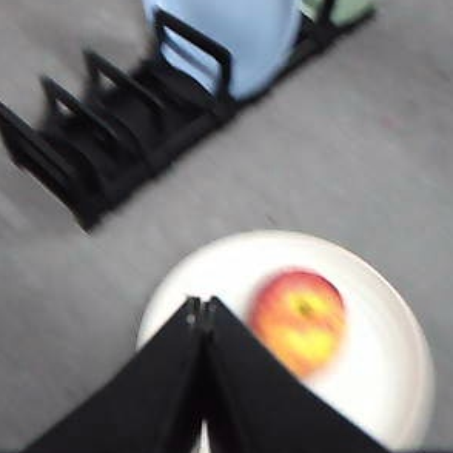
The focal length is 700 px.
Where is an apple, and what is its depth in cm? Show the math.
Pixel: (299, 308)
Opposite edges: (266, 282), (335, 352)
Apparent size = sqrt((335 - 266)^2 + (352 - 282)^2) = 98 px
True size: about 6.8 cm
Distance = focal length * true size / apparent size = 700 * 6.8 / 98 = 48.6 cm
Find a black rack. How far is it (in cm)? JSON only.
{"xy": [100, 142], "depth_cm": 64.7}
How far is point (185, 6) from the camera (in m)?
0.707
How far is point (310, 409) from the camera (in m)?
0.088
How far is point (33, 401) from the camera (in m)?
0.512
